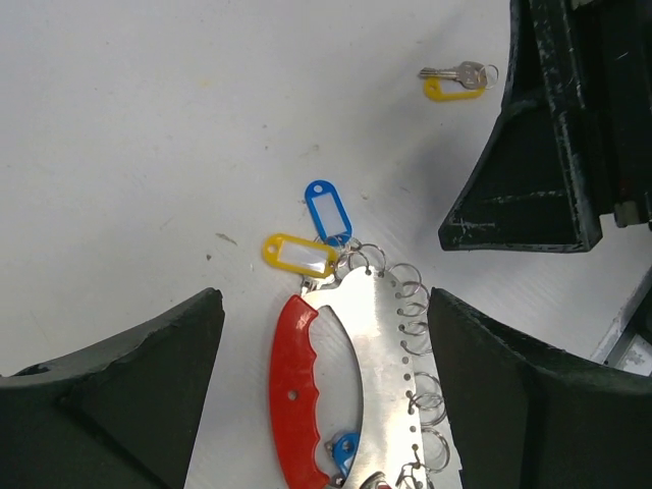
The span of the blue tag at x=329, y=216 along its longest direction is 0.049 metres.
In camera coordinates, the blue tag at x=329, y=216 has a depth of 0.272 metres.
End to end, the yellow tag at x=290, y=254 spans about 0.047 metres.
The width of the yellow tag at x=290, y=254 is 0.021 metres.
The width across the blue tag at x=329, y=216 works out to 0.022 metres.
